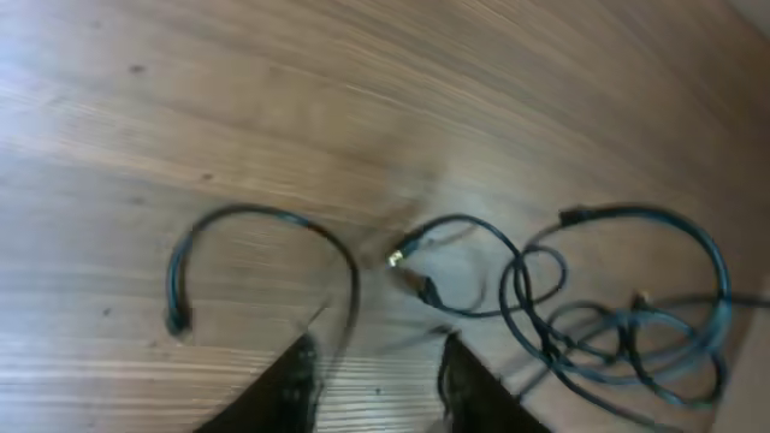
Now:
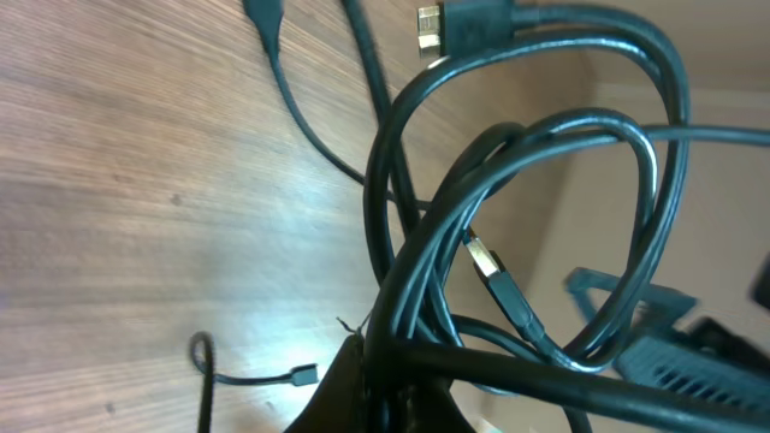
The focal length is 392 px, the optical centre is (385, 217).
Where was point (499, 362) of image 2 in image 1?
on the gripper
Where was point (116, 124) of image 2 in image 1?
[406, 185]
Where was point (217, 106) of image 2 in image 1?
[464, 169]
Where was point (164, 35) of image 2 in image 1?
[437, 123]
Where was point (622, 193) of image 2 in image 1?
out of view
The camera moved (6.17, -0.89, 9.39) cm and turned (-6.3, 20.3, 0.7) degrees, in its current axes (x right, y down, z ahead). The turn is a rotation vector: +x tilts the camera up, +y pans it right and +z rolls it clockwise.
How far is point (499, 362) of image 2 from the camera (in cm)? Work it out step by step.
In image 1: it moves with the camera, so can't triangulate
Depth: about 7.7 cm
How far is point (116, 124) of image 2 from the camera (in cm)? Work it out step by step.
In image 1: (406, 185)
Lens distortion: small
With the camera's turn undone = (406, 185) rotated by (6.3, -20.3, -0.7) degrees = (262, 139)
Shift in x = 262 - 116 = 146 px
Pixels from centre = 262 - 385 = -123 px
Depth = (focal length * move right - pixels from centre * move ahead) / shift = (392 * 6.17 - (-123) * 9.39) / 146 = (2418.64 - (-1154.97)) / 146 = 3573.61 / 146 = 24.5 cm
